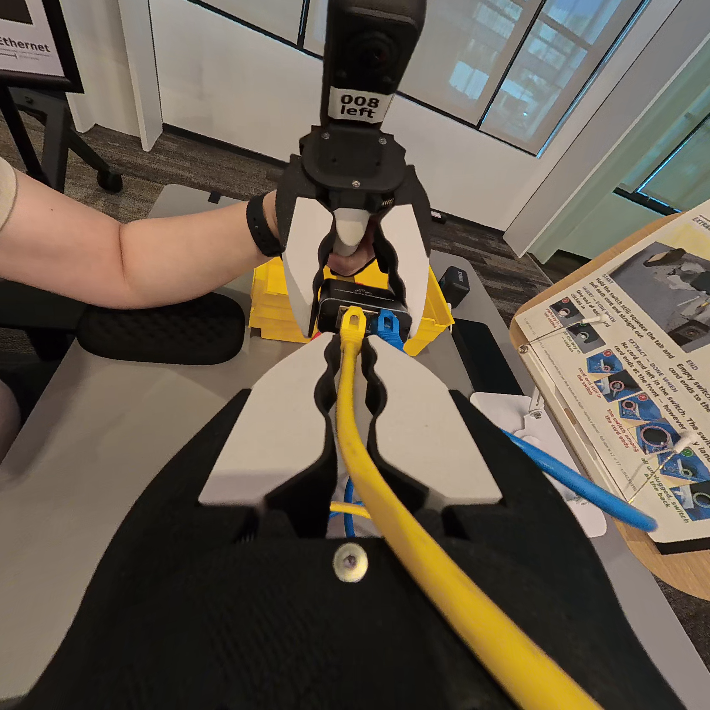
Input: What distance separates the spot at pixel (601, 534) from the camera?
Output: approx. 42.6cm
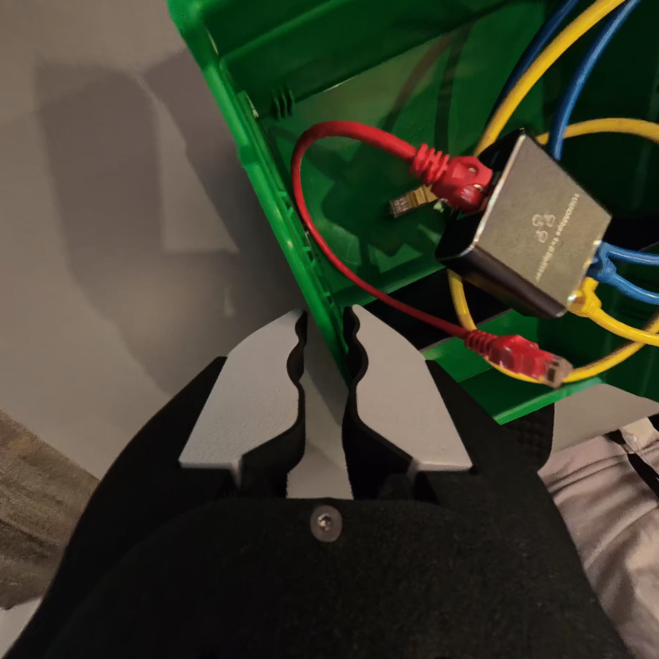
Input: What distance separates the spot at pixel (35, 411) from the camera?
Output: approx. 21.4cm
